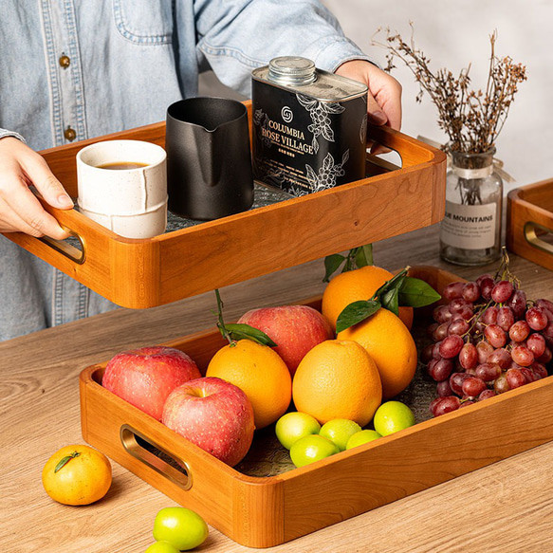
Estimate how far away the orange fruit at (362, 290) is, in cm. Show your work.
Endpoints: (321, 310), (413, 310)
Actual size ≈ 8.9 cm
Size in pixels = 413 - 321 = 92 px
Focal length ≈ 2050 px
Depth = focal length · actual size / size in pixels = 2050 · 8.9 / 92 = 198.3 cm
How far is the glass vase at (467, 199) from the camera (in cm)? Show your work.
Endpoints: (473, 153), (470, 266)
Actual size ≈ 12.5 cm
Size in pixels = √((473 - 470)² + (266 - 153)²) = 113 px
Depth = focal length · actual size / size in pixels = 2050 · 12.5 / 113 = 226.8 cm
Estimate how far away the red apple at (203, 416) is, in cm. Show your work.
Endpoints: (170, 394), (251, 444)
Actual size ≈ 8.3 cm
Size in pixels = √((251 - 170)² + (444 - 394)²) = 95 px
Depth = focal length · actual size / size in pixels = 2050 · 8.3 / 95 = 179.1 cm
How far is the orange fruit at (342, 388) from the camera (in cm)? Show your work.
Endpoints: (292, 385), (382, 385)
Actual size ≈ 8.0 cm
Size in pixels = 382 - 292 = 90 px
Depth = focal length · actual size / size in pixels = 2050 · 8.0 / 90 = 182.2 cm
